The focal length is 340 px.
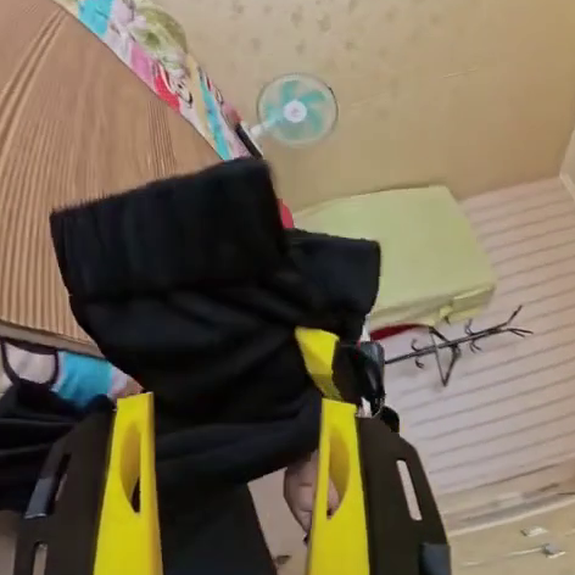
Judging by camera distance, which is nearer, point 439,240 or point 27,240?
point 27,240

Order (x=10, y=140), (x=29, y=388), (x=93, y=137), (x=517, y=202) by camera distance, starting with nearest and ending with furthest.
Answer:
(x=29, y=388)
(x=10, y=140)
(x=93, y=137)
(x=517, y=202)

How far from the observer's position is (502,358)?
204.3cm

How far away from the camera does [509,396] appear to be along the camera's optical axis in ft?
6.334

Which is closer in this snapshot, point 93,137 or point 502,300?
point 93,137

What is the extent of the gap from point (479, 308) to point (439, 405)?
711mm

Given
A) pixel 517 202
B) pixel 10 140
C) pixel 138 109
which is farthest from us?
pixel 517 202

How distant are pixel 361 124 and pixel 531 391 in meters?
1.890

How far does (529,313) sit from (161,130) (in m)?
2.394

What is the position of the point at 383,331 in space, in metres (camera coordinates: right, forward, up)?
(0.653, 2.315, -0.277)

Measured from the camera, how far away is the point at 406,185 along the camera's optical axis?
235.8 centimetres

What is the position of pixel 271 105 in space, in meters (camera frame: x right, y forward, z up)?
(-0.050, 1.520, 0.838)

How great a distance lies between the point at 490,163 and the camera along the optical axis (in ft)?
7.496

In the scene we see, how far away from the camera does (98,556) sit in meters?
0.049

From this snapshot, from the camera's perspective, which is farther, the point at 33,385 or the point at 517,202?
the point at 517,202

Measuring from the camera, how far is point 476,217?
8.161 feet

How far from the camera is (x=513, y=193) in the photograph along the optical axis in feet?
8.183

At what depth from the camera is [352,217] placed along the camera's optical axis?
2.284 m

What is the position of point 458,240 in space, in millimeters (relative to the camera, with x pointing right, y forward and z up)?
(1096, 2158, 358)

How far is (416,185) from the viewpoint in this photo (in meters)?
2.372

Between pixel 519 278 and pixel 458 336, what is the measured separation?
2.198ft

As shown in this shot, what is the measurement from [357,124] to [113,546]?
7.047ft

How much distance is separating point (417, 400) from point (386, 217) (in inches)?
47.28
